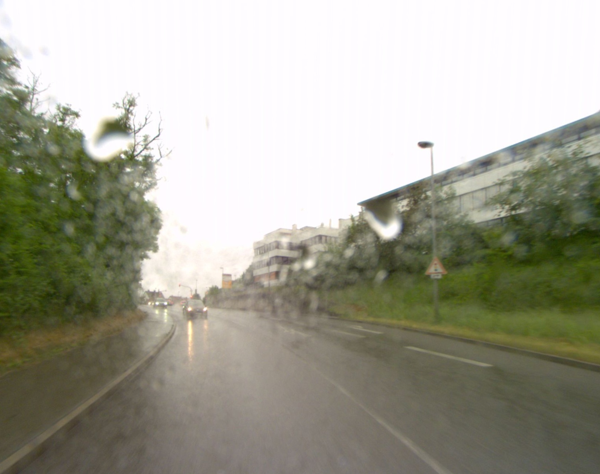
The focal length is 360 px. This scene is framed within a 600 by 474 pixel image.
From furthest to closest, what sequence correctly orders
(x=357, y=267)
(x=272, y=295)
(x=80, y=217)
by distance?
(x=272, y=295) > (x=357, y=267) > (x=80, y=217)

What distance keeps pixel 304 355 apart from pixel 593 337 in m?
6.61

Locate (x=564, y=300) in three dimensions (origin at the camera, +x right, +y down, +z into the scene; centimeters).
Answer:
(1010, 263, 1510)

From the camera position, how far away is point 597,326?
9.23 meters

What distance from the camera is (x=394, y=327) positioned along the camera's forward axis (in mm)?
16451

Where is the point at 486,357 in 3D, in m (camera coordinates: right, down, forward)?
(4.52, 3.04, 9.08)

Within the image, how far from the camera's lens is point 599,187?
723 inches

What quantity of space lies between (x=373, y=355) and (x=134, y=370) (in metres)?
6.14

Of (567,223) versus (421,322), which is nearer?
(421,322)

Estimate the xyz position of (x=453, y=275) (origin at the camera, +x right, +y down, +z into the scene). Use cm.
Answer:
(790, 221, 1998)

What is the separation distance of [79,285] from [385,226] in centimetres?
2057

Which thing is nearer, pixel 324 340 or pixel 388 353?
pixel 388 353

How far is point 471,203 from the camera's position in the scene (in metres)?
40.0

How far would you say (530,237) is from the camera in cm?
1932

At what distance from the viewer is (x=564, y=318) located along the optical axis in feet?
36.4

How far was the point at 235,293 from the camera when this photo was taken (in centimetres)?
5744

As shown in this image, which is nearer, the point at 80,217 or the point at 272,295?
the point at 80,217

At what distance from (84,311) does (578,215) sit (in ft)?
71.1

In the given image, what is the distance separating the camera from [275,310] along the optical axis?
124 ft

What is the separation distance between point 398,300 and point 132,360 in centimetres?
1675

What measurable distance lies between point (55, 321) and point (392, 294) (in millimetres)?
19196

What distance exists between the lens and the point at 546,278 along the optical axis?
15.3 metres

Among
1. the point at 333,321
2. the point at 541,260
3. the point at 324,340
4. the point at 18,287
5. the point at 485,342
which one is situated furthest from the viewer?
the point at 333,321
